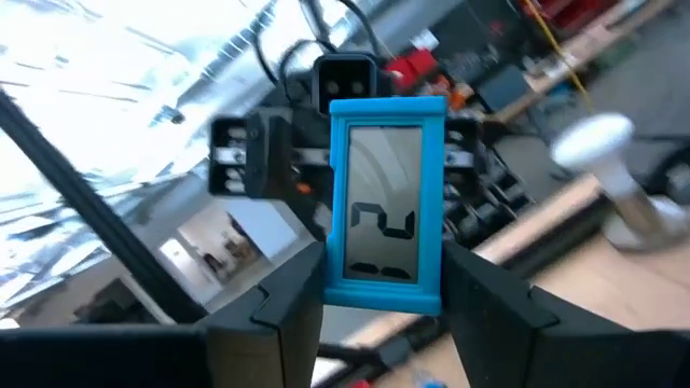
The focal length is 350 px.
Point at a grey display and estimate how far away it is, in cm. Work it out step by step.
Position in the image: (384, 163)
Opposite edges: (380, 281), (385, 128)
Span in pixels = √((385 - 380)² + (281 - 128)²) = 153 px
Real span ≈ 4.6 cm
Distance from the camera = focal length × real span / span in pixels = 350 × 4.6 / 153 = 10.5 cm
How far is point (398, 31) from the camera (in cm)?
374.4
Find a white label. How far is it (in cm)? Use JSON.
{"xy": [425, 37], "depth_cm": 371.3}
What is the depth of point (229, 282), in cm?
429.0
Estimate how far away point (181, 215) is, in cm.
422.9
